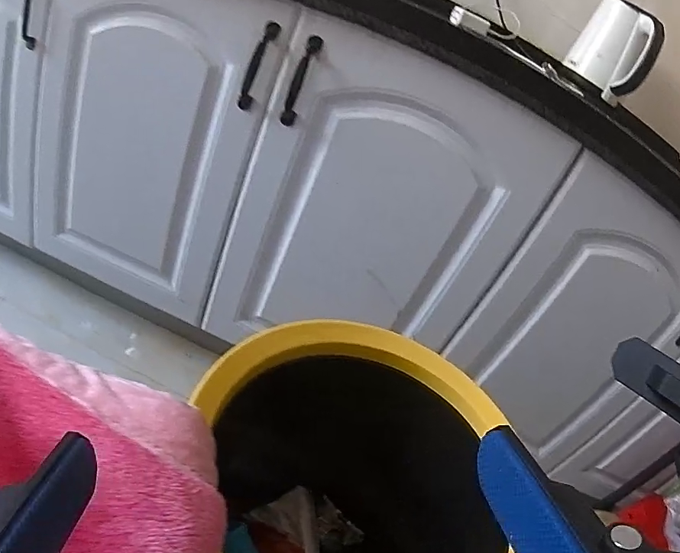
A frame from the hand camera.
Query: Let me know the depth of the point at column 59, row 381. Roughly is fine.
Result: approximately 0.20m
Query: From where the camera stands, is the point at column 181, row 326 or the point at column 222, row 372 closer?
Result: the point at column 222, row 372
Query: Could you estimate how far the point at column 569, row 34 is from the camera? Roughly is fine.
Result: approximately 0.91m
Query: Do you think the point at column 137, row 353 or the point at column 330, row 149 is closer to the camera?
Result: the point at column 330, row 149
Query: Tell me the distance from the viewpoint to the point at column 666, row 420. Roughly is fine.
Result: approximately 0.75m
Query: I'd like to know the distance between the point at column 330, row 149 and the point at column 222, row 372. Roughly is fine.
Result: approximately 0.40m
Query: Find the real distance, not the image one, between the point at column 137, row 353 and the point at column 59, row 381. Roughly is fine.
Result: approximately 0.73m
Query: how far between the point at column 569, row 34 and the point at column 181, row 326
Roughly is fine.
Result: approximately 1.10m
